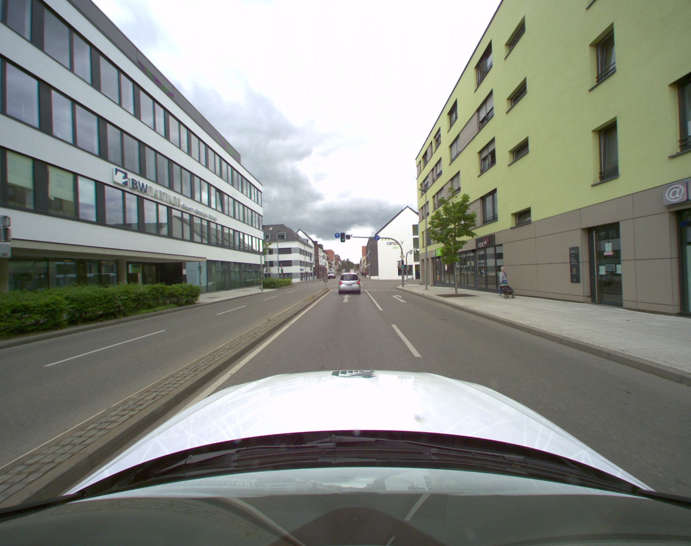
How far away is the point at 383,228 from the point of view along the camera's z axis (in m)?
58.2

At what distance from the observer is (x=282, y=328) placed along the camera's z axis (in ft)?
24.0

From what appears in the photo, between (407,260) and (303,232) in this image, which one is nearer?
(407,260)

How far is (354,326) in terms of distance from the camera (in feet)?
24.4

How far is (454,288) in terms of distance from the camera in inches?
823

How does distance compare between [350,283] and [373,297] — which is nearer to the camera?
[373,297]

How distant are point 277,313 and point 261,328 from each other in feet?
12.2

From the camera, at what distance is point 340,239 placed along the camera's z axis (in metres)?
29.2

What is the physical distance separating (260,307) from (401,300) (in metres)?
7.32

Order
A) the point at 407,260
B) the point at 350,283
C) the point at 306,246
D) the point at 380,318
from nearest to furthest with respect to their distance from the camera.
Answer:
the point at 380,318, the point at 350,283, the point at 407,260, the point at 306,246

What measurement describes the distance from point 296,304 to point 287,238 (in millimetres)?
48654

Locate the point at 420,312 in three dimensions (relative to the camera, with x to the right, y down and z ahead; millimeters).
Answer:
(2810, 1469, 9825)

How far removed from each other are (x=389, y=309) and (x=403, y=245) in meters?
49.3

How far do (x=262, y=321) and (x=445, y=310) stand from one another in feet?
22.9

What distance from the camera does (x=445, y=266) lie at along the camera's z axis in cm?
2478

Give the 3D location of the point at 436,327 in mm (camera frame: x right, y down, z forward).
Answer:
(2496, 1470, 7177)

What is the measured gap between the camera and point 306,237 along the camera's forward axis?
251 feet

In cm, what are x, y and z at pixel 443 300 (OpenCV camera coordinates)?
(492, 134, 1312)

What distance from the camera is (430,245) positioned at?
94.2 feet

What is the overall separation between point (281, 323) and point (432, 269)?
78.9 ft

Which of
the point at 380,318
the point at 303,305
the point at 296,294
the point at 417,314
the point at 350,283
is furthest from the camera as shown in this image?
the point at 296,294

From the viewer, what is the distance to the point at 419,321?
8.16 m

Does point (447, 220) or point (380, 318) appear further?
point (447, 220)
